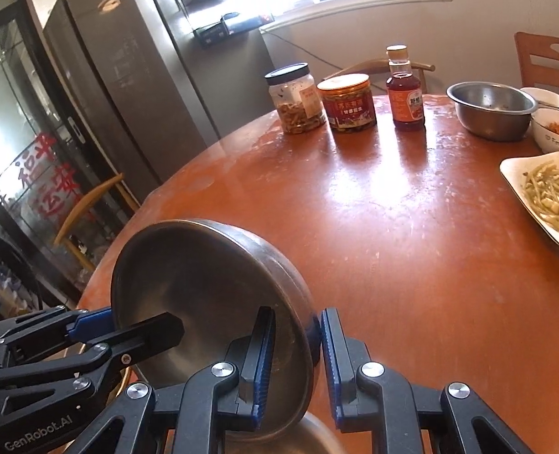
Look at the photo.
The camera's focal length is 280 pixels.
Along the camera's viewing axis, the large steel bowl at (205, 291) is 156 mm out.
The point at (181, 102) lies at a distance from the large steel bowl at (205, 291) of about 947 mm.
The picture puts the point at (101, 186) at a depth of 1192 mm.
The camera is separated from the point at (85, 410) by 67 mm.
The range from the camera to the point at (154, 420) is 60 mm.
